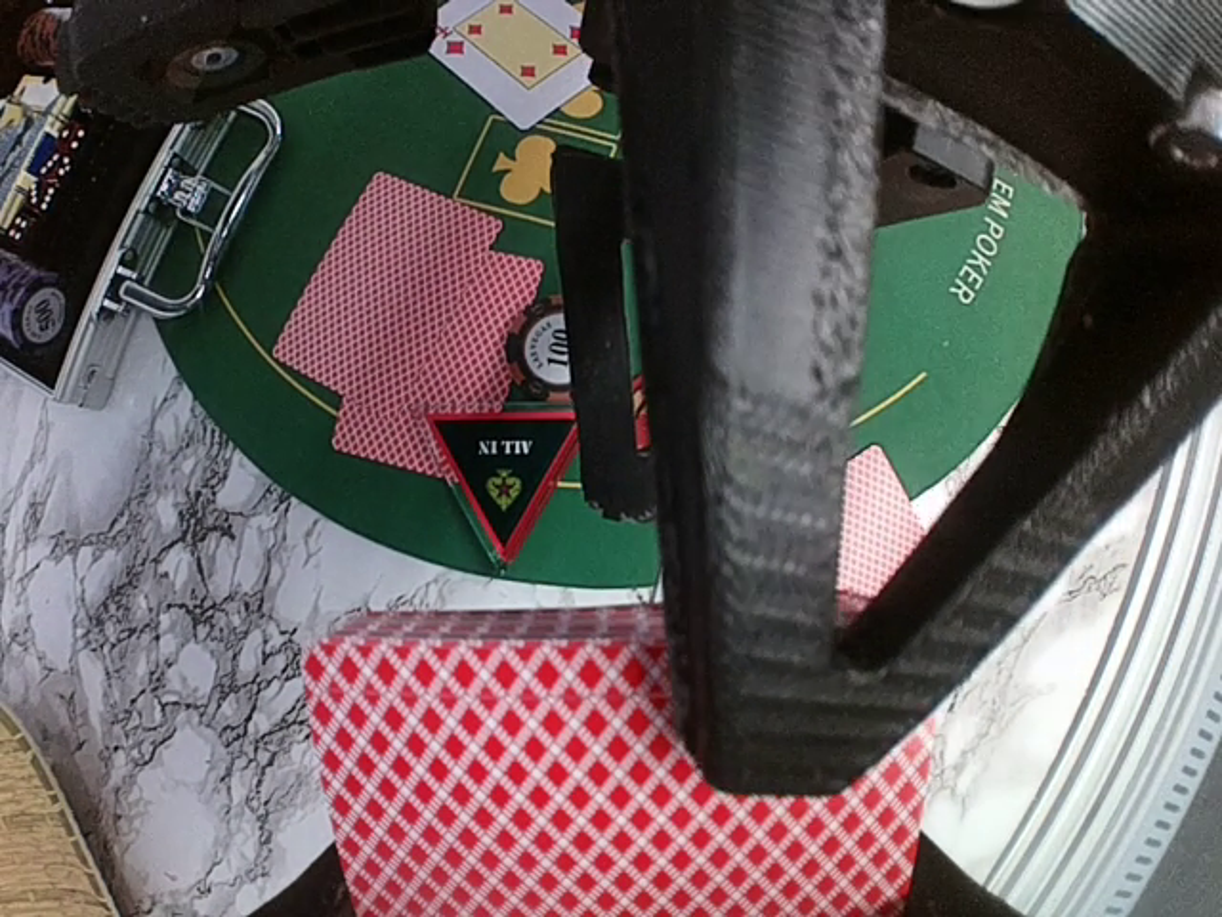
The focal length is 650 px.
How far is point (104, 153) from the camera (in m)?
0.193
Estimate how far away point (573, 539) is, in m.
0.230
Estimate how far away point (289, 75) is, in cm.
7.6
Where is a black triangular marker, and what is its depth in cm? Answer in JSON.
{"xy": [506, 459], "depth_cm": 22.6}
